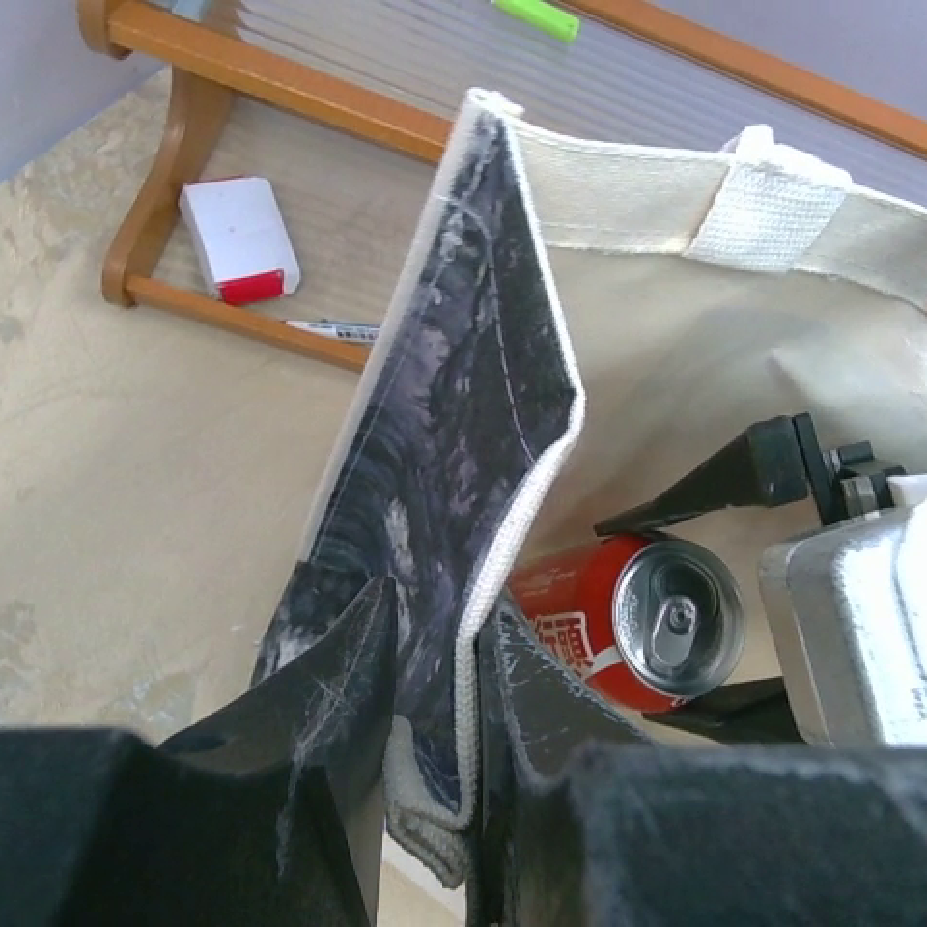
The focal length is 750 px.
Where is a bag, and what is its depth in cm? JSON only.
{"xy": [634, 300], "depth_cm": 22.0}
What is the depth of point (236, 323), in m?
0.411
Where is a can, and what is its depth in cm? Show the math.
Location: (638, 613)
Endpoints: (607, 540), (663, 709)
Span in the image = √((663 - 607)² + (709 - 540)²) = 178 px
Actual span ≈ 6.1 cm
Depth = focal length × actual span / span in the image = 750 × 6.1 / 178 = 25.7 cm
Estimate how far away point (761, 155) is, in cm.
17.6
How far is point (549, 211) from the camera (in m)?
0.187
